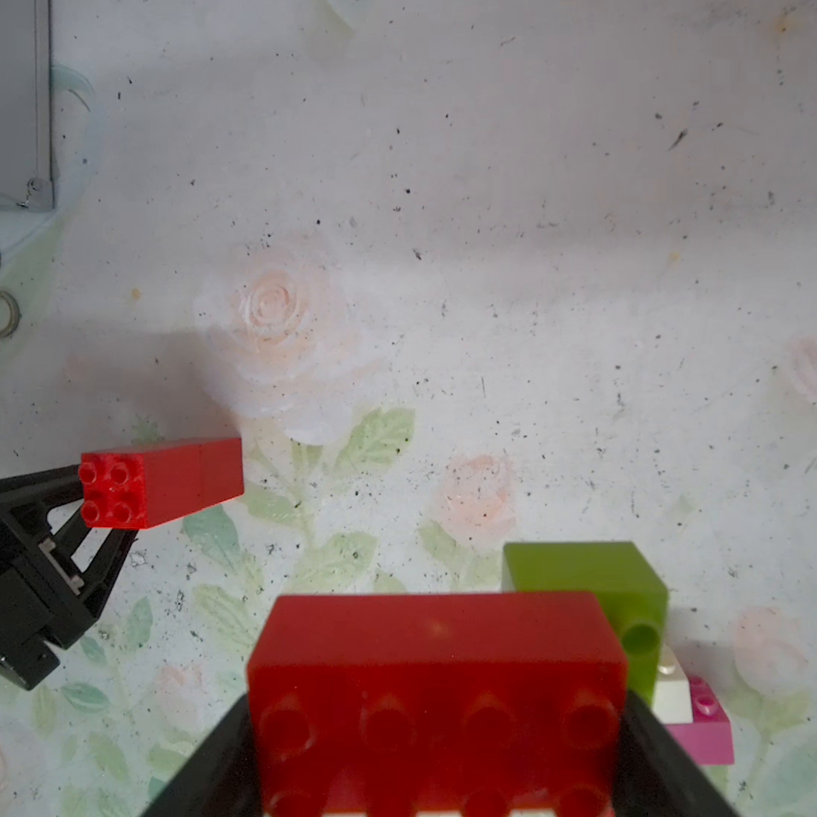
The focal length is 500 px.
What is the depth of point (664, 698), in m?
0.227
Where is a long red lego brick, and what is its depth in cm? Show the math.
Location: (425, 700)
Opposite edges: (251, 713), (621, 708)
Apparent size = √((621 - 251)² + (713 - 708)²) = 370 px
Physical size ≈ 6.1 cm
Distance from the camera = focal length · physical size / apparent size = 500 · 6.1 / 370 = 8.2 cm
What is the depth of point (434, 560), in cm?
27.6
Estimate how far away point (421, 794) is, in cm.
8.5
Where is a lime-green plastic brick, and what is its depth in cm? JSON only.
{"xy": [603, 568], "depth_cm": 11.3}
